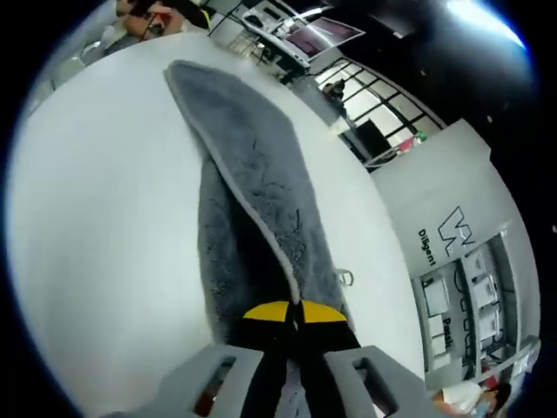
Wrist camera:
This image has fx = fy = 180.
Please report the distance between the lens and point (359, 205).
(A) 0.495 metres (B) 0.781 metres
A
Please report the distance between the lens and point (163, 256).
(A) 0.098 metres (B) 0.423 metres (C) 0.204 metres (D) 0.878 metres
A
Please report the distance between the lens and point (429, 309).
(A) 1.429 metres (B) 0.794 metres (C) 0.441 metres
A
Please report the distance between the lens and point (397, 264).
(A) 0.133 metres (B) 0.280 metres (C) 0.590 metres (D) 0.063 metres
C
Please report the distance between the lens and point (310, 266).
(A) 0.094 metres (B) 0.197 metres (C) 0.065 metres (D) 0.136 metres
B
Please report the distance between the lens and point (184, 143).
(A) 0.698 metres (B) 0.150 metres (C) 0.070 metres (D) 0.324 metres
B
